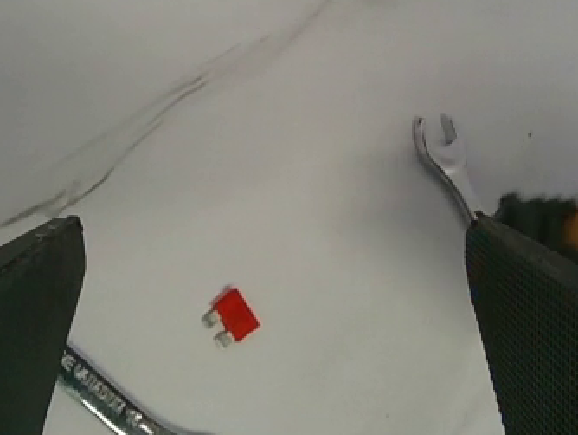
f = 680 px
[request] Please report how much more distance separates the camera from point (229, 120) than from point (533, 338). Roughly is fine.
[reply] About 19 cm
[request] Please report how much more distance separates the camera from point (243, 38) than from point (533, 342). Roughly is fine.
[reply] About 20 cm
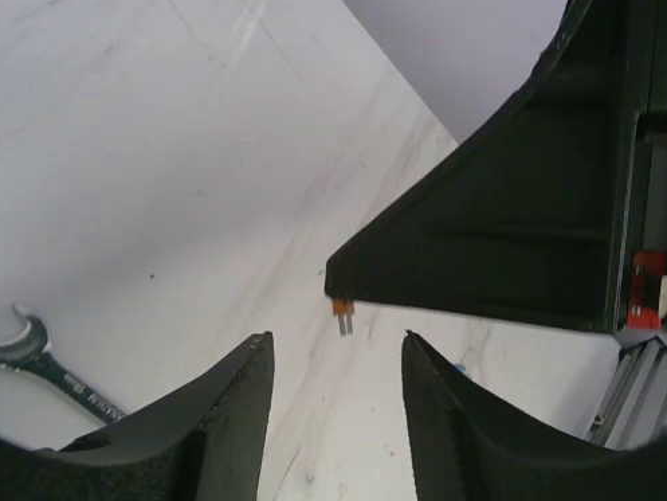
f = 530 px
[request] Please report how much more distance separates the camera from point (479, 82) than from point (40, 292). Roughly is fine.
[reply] About 36 cm
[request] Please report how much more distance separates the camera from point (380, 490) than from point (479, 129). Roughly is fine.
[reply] About 18 cm
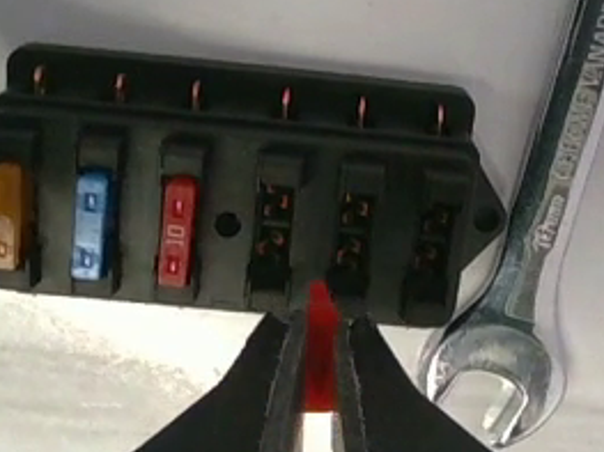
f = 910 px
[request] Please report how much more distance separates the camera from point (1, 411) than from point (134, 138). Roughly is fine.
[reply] About 5 cm
